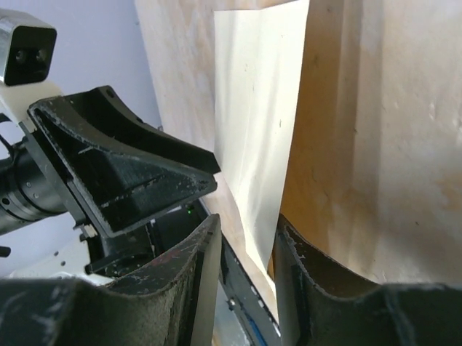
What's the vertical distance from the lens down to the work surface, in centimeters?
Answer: 7.7 cm
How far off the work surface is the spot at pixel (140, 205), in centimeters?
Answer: 7.8 cm
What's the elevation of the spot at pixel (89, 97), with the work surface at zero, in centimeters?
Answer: 9.3 cm
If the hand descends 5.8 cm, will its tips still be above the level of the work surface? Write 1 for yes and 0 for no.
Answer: 0
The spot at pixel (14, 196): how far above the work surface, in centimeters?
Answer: 16.1 cm
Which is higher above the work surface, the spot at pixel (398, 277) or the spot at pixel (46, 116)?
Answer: The spot at pixel (46, 116)
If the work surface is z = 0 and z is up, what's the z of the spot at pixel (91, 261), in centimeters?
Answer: 15.4 cm
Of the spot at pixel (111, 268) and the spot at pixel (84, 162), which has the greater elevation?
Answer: The spot at pixel (111, 268)
